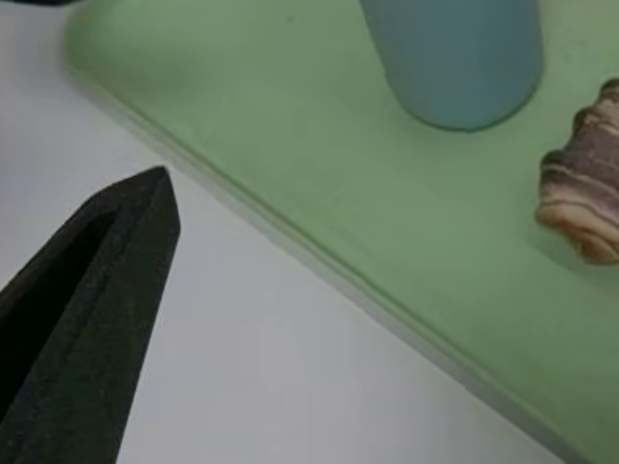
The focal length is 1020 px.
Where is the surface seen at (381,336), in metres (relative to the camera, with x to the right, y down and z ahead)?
(0.029, 0.040, 0.393)

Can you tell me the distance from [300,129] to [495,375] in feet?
0.487

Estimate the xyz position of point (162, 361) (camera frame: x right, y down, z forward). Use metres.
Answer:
(-0.056, 0.051, 0.415)

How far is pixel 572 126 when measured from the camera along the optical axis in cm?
38.5

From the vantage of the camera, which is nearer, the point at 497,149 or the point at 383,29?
the point at 383,29

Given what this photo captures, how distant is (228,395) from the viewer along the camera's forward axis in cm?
39.9

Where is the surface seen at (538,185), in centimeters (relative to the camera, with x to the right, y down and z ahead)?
(9.3, -1.9, 40.4)

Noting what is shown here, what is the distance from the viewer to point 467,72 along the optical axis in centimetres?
39.2

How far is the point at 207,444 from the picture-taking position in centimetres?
39.1

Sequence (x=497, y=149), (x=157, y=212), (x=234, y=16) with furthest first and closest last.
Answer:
(x=234, y=16) → (x=497, y=149) → (x=157, y=212)

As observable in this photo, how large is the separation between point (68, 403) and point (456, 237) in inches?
12.58

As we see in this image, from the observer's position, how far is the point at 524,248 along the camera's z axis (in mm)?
392

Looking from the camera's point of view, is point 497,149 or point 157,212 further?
point 497,149

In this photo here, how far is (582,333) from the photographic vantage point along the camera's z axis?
1.205 ft

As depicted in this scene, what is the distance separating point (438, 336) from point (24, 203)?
205 millimetres

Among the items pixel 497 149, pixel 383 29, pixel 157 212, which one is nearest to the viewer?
pixel 157 212

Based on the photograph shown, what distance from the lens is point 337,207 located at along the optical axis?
42.7 cm

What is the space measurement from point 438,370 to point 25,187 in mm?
215

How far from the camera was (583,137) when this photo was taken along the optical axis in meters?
0.370

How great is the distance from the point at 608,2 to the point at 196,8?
199 millimetres

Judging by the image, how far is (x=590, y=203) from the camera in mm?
355

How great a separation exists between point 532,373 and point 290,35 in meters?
0.207
